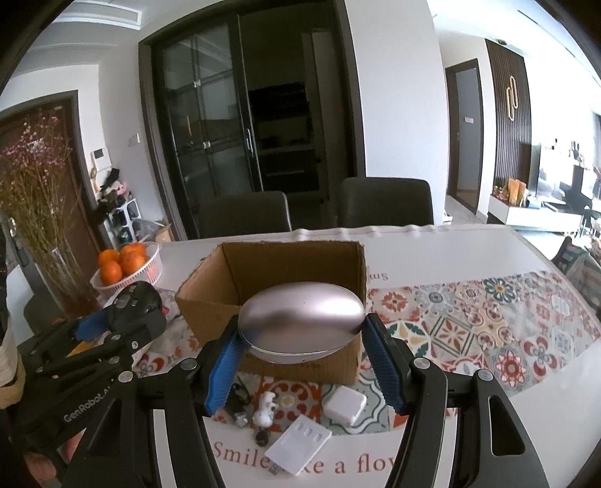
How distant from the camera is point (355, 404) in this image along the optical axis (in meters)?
0.24

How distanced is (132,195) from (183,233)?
0.62m

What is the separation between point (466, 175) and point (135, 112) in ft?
13.75

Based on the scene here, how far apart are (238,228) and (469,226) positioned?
0.81 meters

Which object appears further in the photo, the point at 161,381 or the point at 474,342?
the point at 474,342

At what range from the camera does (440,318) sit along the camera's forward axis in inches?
14.13

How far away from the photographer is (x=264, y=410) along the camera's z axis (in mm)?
245

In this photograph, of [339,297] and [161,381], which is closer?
[161,381]

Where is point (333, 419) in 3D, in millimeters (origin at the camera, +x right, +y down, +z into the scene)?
(37, 200, 236)

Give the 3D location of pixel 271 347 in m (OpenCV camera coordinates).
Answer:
(-0.013, 0.036, 0.088)

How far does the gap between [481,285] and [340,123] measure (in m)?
1.41

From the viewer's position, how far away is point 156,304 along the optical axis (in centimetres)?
14.4

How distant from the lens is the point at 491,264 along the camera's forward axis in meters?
0.46

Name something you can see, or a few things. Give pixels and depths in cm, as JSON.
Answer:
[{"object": "silver oval case", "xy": [302, 321], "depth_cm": 8.9}]

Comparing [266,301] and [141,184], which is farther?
[141,184]

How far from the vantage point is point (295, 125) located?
4.814 feet

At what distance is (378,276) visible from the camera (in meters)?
0.49

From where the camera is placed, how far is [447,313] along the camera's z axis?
1.200 feet
